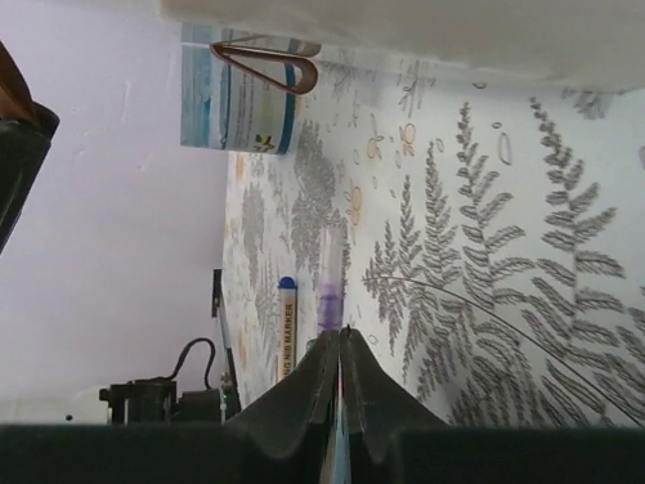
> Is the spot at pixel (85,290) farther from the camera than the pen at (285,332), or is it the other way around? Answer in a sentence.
In terms of distance to the camera, between the spot at pixel (85,290) and the pen at (285,332) the larger belongs to the spot at pixel (85,290).
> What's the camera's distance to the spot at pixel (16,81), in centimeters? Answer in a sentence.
The distance from the camera to the spot at pixel (16,81) is 16.3 cm.
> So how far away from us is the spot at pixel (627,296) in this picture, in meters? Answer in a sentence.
The depth of the spot at pixel (627,296) is 0.083 m.
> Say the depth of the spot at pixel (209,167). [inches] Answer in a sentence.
From where the picture was taken, the spot at pixel (209,167) is about 31.4 in away.
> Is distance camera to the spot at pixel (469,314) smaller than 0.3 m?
yes
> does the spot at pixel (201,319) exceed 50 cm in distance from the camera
yes
